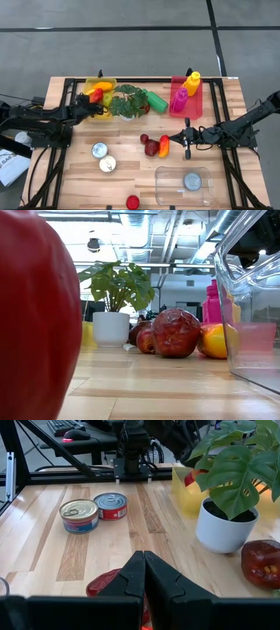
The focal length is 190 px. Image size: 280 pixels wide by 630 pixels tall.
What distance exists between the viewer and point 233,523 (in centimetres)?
31.7

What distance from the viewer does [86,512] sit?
0.407 metres

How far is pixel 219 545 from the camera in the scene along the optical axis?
35.4 cm

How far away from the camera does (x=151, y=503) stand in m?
0.530

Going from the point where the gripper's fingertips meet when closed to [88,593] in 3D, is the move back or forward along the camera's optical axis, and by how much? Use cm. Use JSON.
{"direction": "forward", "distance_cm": 12.9}

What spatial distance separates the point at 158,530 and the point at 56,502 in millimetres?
298

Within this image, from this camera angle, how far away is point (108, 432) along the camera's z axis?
38.72 inches

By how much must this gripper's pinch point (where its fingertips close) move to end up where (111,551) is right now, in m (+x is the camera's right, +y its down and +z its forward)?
(-0.058, 0.033, 0.261)

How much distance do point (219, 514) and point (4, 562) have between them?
1.320ft

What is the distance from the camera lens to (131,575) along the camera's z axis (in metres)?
0.073

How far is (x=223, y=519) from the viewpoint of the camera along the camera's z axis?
0.322 m

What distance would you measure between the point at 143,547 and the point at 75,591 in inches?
6.13

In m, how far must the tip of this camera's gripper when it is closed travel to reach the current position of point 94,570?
0.243

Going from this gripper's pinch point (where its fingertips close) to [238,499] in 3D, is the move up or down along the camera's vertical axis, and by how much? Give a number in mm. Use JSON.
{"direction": "up", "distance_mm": 51}

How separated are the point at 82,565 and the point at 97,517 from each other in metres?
0.130

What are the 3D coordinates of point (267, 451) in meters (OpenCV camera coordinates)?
(0.156, -0.091, 0.244)

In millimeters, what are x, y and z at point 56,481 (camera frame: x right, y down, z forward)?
(-281, -146, 613)

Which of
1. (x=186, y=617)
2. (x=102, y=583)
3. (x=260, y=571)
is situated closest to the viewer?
(x=186, y=617)

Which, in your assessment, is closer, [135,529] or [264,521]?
[135,529]

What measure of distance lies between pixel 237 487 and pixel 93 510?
0.914ft

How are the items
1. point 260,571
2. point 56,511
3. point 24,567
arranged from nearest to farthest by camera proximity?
point 260,571, point 24,567, point 56,511

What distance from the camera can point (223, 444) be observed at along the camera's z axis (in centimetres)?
27.0

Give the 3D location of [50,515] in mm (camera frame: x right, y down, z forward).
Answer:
(-226, -23, 461)

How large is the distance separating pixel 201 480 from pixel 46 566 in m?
0.298

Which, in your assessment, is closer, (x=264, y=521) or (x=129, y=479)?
(x=264, y=521)

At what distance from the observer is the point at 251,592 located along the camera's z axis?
0.310 metres
